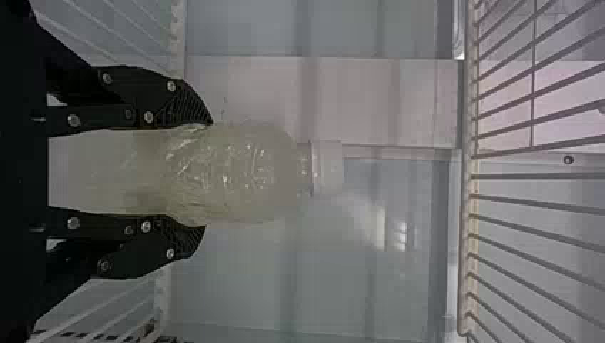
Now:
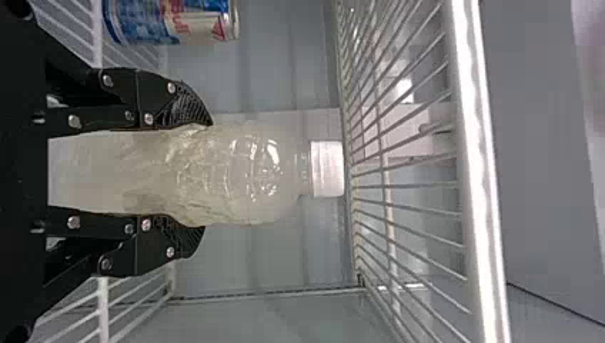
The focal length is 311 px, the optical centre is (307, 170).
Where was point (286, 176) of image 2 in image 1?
moved
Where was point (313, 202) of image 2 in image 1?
[392, 213]
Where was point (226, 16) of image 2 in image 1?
out of view
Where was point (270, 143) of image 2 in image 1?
moved
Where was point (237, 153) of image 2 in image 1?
moved
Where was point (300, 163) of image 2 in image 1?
moved
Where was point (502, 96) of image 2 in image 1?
out of view
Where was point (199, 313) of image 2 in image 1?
out of view
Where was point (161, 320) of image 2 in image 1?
out of view
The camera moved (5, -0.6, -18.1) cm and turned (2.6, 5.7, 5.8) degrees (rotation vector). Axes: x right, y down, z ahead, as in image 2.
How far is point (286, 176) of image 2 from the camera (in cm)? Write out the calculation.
In image 1: it moved, so can't triangulate
Depth ≈ 15.5 cm
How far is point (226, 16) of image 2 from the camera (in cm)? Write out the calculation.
In image 1: out of view, so can't triangulate
Depth ≈ 32.4 cm
